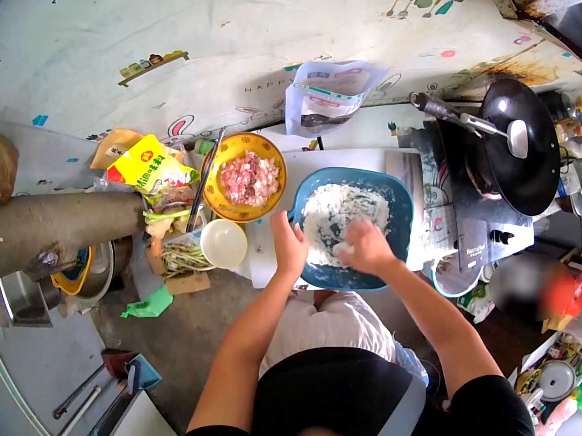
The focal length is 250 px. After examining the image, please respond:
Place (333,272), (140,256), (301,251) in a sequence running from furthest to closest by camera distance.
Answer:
(140,256)
(333,272)
(301,251)

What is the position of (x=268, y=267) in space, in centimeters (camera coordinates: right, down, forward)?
(-5.5, 12.0, 60.8)

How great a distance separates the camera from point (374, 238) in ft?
1.566

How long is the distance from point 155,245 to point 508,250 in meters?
0.922

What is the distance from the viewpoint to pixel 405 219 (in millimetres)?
511

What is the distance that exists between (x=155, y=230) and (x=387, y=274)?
0.483 meters

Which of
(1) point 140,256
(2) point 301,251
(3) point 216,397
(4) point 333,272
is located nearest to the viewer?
(3) point 216,397

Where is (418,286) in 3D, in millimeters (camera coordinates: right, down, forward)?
(207, 112, 366)

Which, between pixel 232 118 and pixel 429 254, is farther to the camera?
pixel 429 254

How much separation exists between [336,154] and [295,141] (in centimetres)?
10.3

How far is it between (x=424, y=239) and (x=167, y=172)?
63.3 cm

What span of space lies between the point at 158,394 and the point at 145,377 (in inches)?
12.88

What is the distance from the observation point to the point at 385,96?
522mm

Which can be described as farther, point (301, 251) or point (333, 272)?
point (333, 272)

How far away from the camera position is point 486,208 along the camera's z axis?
0.512m

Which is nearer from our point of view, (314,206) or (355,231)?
(355,231)

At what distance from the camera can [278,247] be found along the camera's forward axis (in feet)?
1.579

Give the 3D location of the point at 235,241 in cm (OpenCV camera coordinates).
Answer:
(-13.5, 5.5, 60.3)

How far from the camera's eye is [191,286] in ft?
3.759

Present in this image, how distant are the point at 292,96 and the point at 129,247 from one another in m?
0.815

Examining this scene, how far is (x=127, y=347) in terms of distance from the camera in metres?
1.379

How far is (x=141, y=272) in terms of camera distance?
99.0 cm

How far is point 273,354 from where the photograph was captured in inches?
15.73
